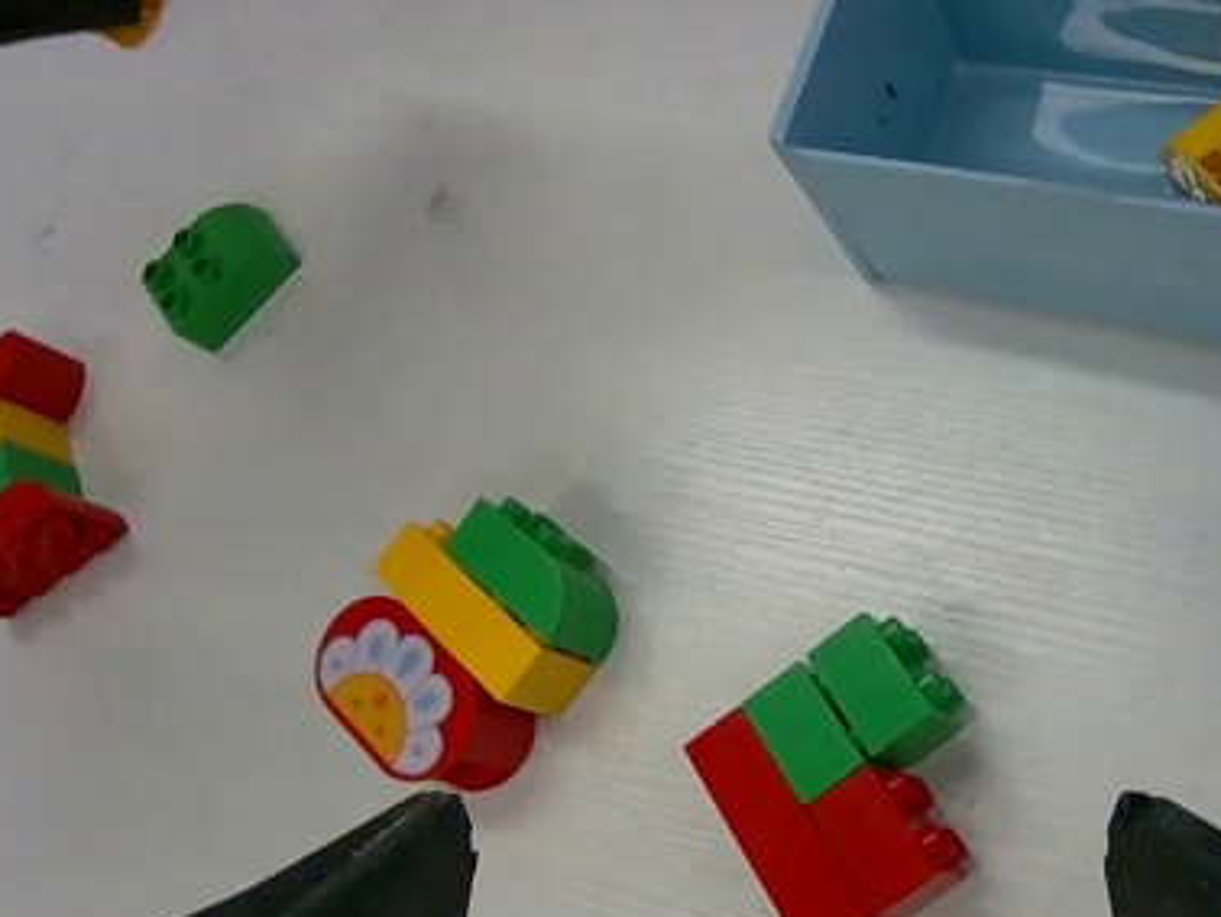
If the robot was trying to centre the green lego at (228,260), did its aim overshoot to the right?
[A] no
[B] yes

[B]

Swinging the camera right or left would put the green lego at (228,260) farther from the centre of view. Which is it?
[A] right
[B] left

[A]

